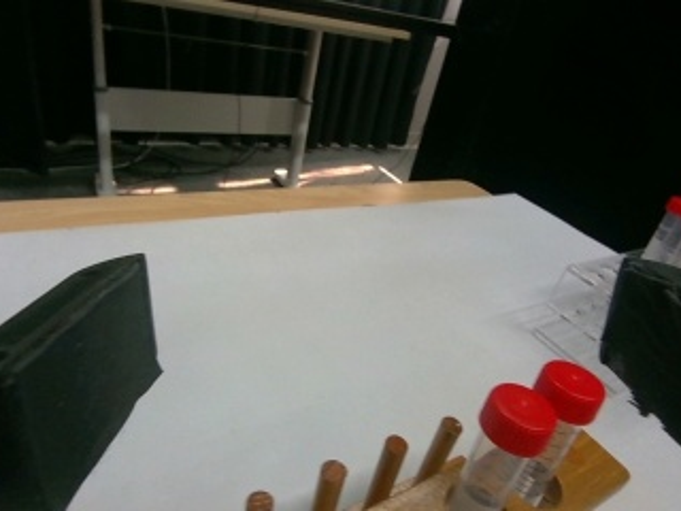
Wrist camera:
The distance from the camera to the point at [179, 118] comes out to 1698 millimeters.
Looking at the point at [77, 265] and the point at [26, 126], the one further back is the point at [26, 126].
Looking at the point at [628, 443] and the point at [482, 30], the camera sits closer to the point at [628, 443].
